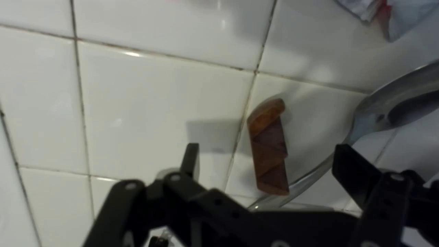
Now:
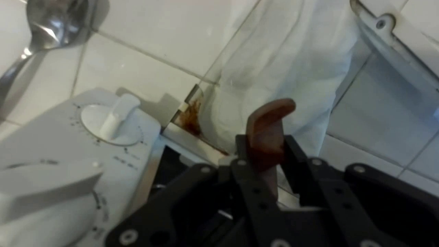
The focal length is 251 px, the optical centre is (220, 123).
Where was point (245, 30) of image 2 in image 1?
out of view
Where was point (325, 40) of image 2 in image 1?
out of view
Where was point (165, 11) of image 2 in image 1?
out of view
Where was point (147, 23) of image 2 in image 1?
out of view
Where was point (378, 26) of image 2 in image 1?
out of view
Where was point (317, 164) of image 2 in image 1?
on the gripper
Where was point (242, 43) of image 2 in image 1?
out of view
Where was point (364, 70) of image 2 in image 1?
out of view
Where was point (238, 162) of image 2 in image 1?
on the gripper
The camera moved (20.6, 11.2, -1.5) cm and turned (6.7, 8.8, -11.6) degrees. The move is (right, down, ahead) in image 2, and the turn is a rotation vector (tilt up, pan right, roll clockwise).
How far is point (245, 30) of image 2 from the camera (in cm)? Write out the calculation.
Match in image 1: out of view, so can't triangulate
Estimated depth ≈ 20.5 cm
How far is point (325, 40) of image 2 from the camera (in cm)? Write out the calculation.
Match in image 1: out of view, so can't triangulate
Estimated depth ≈ 19.1 cm
